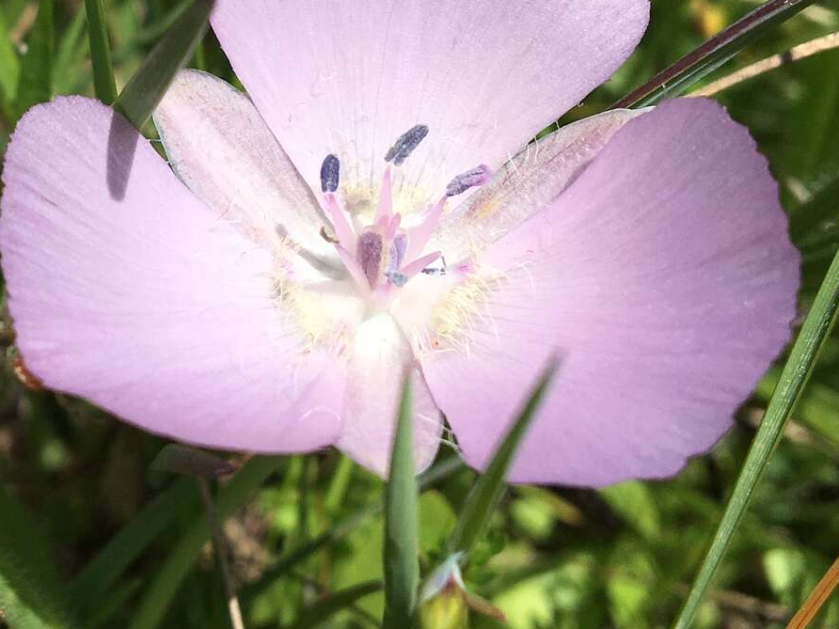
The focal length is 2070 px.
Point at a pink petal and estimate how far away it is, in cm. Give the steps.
Location: (417, 10)
Opposite edges: (216, 10), (643, 10)
Apparent size = 643 - 216 = 427 px
Actual size ≈ 2.4 cm
Depth = focal length × actual size / apparent size = 2070 × 2.4 / 427 = 11.6 cm
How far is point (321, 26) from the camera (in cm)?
12.1
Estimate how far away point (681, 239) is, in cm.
10.8
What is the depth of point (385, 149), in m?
0.126
